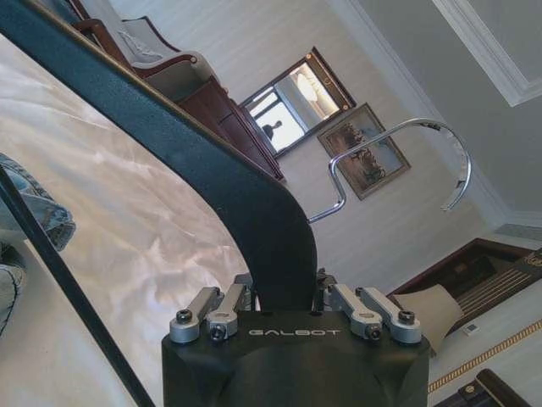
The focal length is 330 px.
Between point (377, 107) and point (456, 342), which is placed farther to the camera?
point (377, 107)

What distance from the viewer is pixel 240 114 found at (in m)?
3.077

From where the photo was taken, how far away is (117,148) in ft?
2.569

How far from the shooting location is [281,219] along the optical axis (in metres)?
0.163

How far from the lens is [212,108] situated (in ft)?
10.101

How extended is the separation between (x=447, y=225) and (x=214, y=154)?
368.9 cm

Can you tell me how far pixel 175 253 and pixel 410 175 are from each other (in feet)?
10.302

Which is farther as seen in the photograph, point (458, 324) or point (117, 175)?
point (458, 324)

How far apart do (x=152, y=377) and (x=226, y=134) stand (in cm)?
278.3

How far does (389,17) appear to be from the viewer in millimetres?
3027

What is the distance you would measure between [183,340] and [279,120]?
11.420 feet

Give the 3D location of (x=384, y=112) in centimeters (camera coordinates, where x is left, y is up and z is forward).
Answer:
(-119.4, 94.8, 338.1)

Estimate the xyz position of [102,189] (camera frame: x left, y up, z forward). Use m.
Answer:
(0.299, 0.028, 0.602)

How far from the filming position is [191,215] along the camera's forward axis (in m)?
1.007

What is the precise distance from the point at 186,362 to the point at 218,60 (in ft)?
12.554

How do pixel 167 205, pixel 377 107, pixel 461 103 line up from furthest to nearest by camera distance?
pixel 377 107
pixel 461 103
pixel 167 205

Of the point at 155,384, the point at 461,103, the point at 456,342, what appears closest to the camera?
the point at 155,384

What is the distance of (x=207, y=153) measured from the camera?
15.2 cm

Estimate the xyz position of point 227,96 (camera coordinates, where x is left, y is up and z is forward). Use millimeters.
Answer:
(369, 1009, 3074)

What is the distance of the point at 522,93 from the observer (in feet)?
7.529

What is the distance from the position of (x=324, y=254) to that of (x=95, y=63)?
3.461 meters

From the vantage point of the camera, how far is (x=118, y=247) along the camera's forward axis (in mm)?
557

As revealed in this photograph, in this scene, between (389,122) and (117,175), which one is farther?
(389,122)
